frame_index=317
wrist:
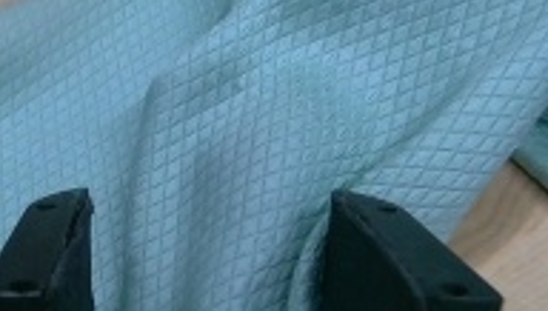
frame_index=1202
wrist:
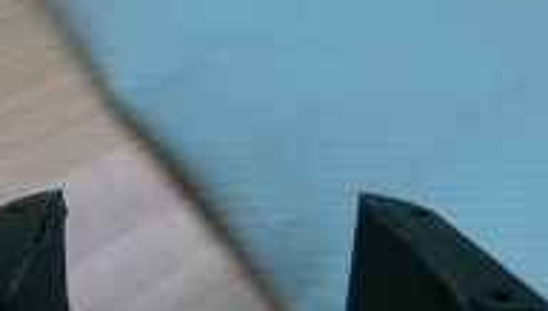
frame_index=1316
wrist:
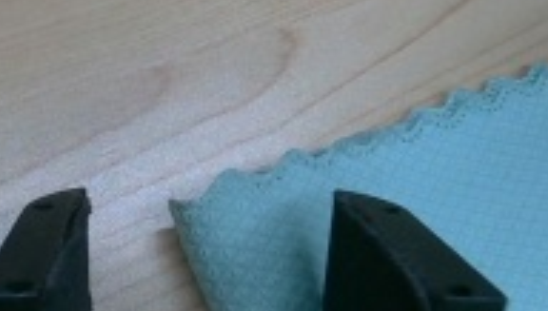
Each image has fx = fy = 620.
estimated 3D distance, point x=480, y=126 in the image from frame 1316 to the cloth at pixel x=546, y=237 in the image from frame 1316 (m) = 0.03
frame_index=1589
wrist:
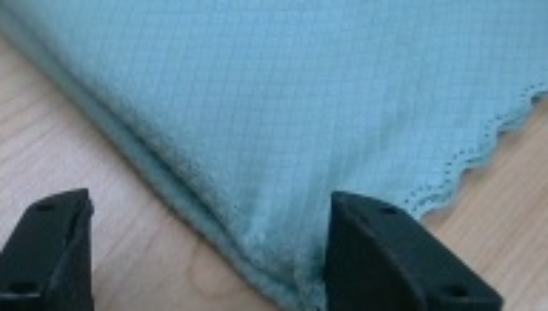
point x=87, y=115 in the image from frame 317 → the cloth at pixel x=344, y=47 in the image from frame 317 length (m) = 0.05
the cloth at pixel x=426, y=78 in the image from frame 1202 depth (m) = 0.16
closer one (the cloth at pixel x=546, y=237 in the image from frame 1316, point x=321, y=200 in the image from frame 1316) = point x=321, y=200 in the image from frame 1316
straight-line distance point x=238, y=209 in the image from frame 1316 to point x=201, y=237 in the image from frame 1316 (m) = 0.01
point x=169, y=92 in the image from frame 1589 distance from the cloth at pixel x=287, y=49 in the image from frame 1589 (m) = 0.03
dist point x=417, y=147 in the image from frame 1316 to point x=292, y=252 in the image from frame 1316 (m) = 0.05
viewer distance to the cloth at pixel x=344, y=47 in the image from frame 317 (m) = 0.11
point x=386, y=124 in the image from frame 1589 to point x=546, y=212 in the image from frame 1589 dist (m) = 0.04
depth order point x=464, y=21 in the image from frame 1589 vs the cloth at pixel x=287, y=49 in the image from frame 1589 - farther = point x=464, y=21 in the image from frame 1589
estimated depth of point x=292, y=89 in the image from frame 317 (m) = 0.10
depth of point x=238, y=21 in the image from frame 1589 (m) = 0.12
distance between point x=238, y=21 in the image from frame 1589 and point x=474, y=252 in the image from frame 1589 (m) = 0.06
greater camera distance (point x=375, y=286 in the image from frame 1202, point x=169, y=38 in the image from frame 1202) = point x=169, y=38 in the image from frame 1202
